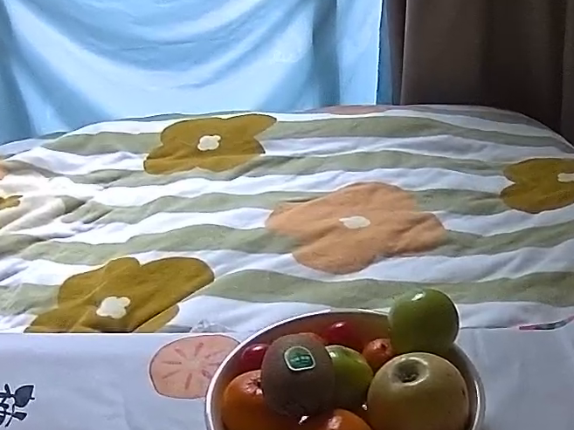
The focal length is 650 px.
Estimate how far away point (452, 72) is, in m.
1.54
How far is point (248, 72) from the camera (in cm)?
168.8
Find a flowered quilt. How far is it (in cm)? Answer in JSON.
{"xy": [147, 222], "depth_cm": 111.9}
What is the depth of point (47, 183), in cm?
126.4
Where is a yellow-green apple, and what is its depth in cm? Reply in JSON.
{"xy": [418, 414], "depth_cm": 41.9}
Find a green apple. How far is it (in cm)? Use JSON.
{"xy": [425, 321], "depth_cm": 47.0}
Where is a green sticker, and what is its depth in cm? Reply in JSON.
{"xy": [300, 358], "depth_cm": 42.1}
